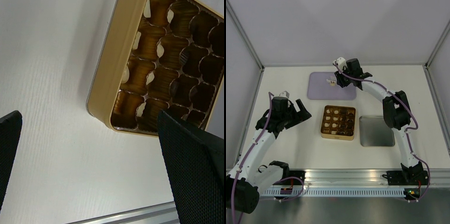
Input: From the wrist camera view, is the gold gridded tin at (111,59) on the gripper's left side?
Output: no
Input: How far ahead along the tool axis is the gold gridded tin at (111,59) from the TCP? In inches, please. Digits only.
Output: 4.7
